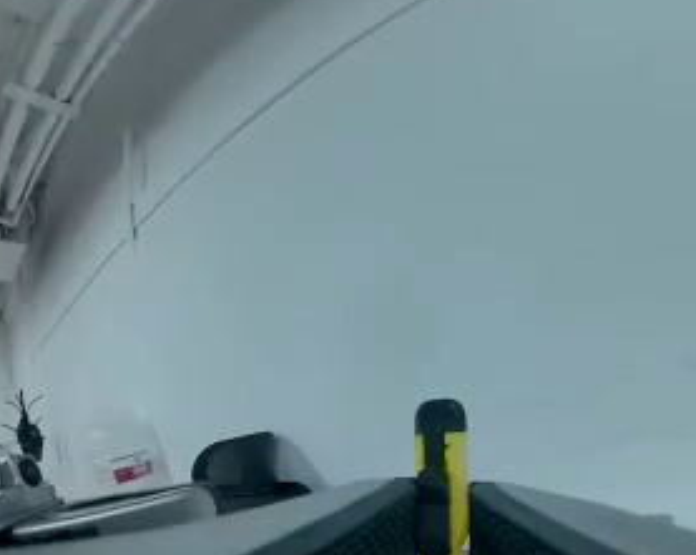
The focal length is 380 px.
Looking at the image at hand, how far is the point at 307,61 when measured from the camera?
1139 millimetres

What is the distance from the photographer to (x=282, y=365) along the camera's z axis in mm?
1093

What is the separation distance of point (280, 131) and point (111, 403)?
5.367 feet

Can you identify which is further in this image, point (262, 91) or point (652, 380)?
point (262, 91)

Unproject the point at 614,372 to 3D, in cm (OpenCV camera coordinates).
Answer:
(48.6, 17.9, 57.3)

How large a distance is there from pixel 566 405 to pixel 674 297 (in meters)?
0.30

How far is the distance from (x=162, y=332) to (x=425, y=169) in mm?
1236

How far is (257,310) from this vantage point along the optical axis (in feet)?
3.83

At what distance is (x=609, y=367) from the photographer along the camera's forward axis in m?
0.58

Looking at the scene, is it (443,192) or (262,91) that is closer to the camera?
(443,192)

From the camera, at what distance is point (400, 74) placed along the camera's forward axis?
0.93 meters

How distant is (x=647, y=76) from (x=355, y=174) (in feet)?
2.36

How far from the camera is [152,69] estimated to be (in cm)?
175.4

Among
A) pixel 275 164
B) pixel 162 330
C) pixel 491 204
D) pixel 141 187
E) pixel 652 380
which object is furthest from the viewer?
pixel 141 187

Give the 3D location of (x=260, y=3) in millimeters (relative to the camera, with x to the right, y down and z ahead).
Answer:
(-391, -1059, 1355)

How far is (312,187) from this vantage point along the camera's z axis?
1066 millimetres

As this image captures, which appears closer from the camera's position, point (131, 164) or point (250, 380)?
point (250, 380)

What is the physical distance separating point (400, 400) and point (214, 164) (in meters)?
1.05

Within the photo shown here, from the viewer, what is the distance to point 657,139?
0.55 m

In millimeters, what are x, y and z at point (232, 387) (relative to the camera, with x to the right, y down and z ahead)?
(-383, 351, 1229)

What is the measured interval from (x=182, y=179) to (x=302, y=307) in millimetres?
837

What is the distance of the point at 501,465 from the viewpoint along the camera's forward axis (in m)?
0.69

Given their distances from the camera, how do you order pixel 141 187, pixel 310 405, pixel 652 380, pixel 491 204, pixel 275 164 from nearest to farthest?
pixel 652 380 < pixel 491 204 < pixel 310 405 < pixel 275 164 < pixel 141 187
